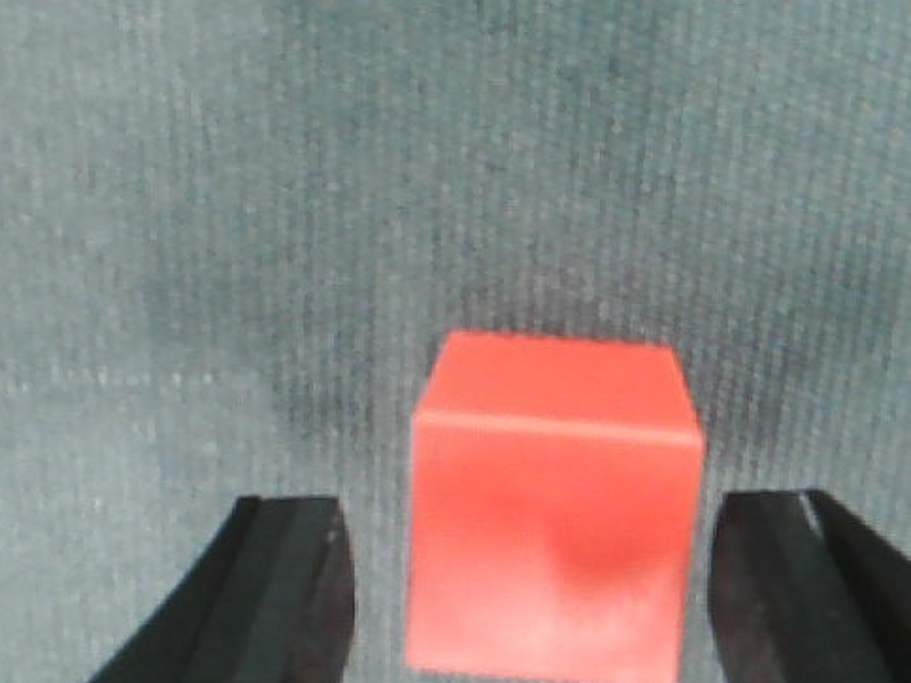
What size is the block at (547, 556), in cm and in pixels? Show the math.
Actual size: about 4.5 cm
Edges: (537, 679), (567, 339)
Size in the image = sqrt((567 - 537)^2 + (679 - 339)^2) = 341 px
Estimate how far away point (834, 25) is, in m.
0.121
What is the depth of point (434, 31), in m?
0.124
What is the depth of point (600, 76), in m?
0.125
